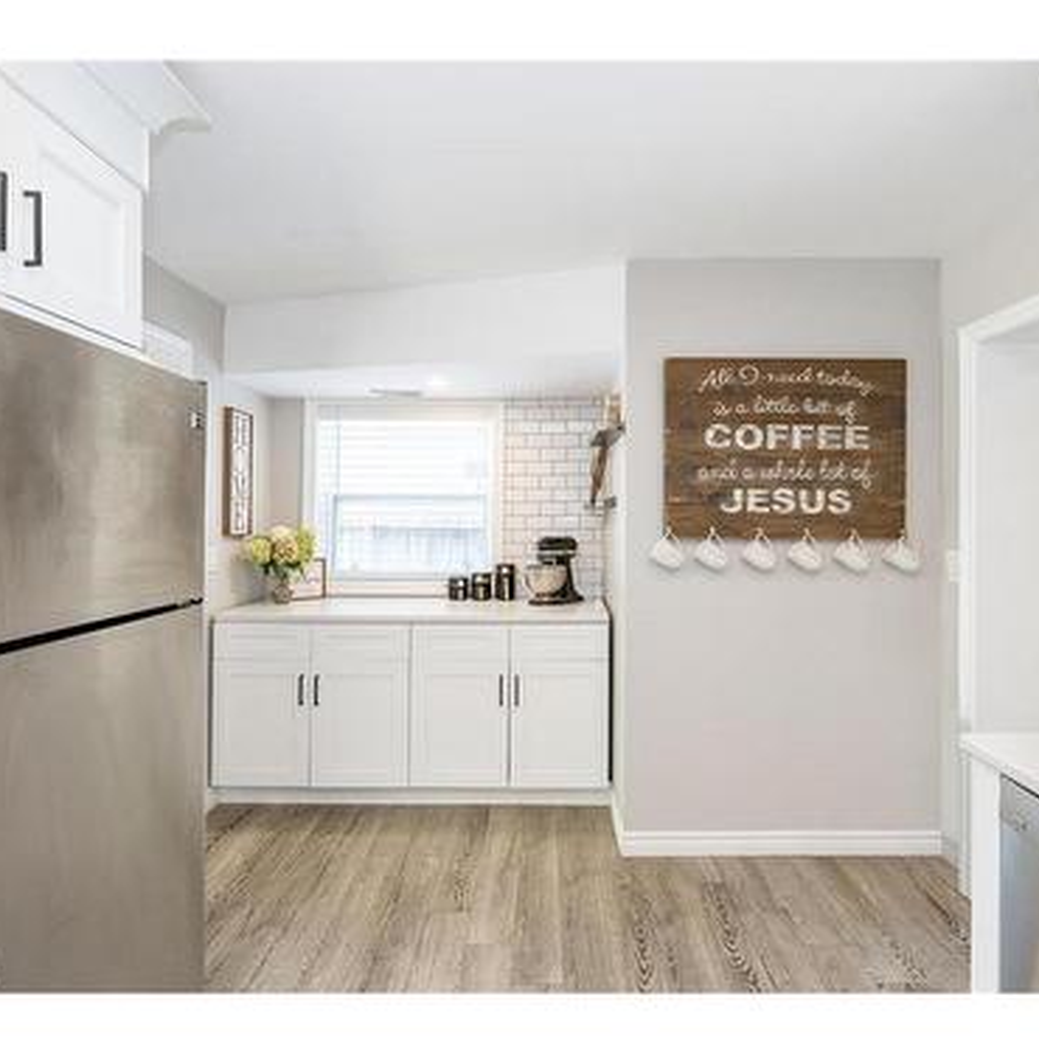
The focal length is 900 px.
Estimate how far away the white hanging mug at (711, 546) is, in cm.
345.5
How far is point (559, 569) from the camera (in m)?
4.465
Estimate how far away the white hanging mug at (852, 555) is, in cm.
344.1
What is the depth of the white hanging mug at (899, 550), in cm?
344.1
